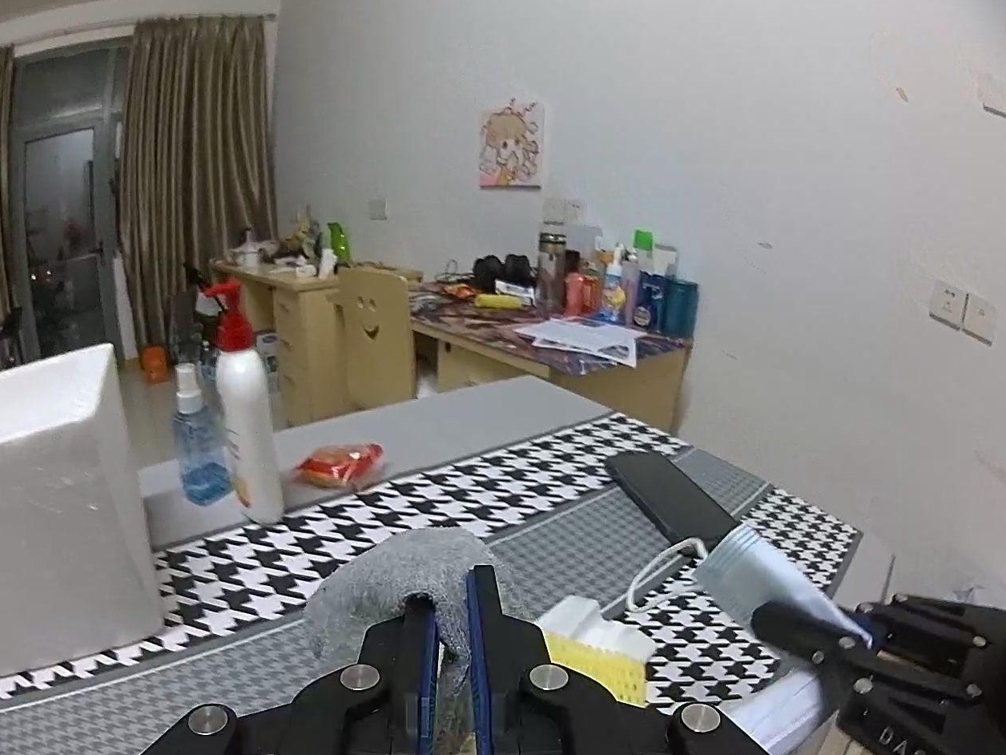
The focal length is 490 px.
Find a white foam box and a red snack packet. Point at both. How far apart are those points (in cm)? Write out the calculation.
White foam box: at (62, 540), depth ≈ 21.2 cm
Red snack packet: at (333, 464), depth ≈ 45.0 cm
Gap across the image ≈ 11.7 cm
Depth gap = 45.0 − 21.2 = 23.8 cm
Straight-line distance = √(gap across the image² + depth gap²) = √(11.7² + 23.8²) = 26.5 cm
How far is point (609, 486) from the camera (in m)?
0.472
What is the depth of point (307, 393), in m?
1.952
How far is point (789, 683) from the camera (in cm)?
14.5
